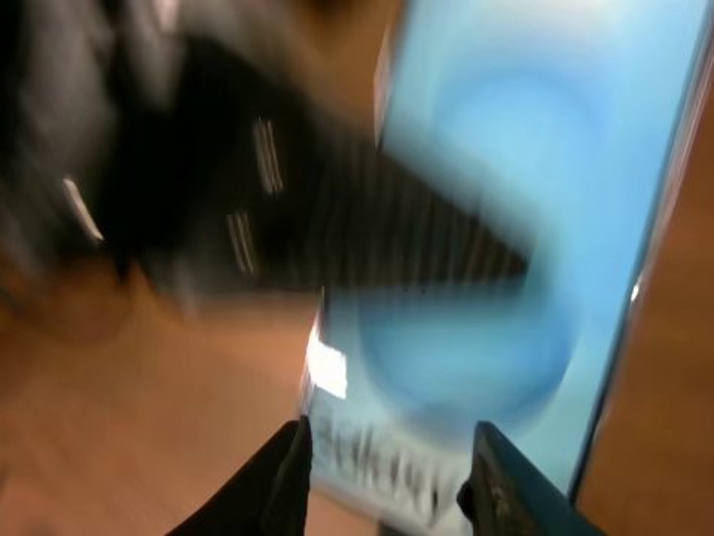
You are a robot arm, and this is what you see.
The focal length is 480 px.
depth of the spot at (347, 297): 11.1 cm.
the spot at (402, 486) distance from viewpoint: 11.3 cm.
the spot at (680, 358) camera range: 31.9 cm.
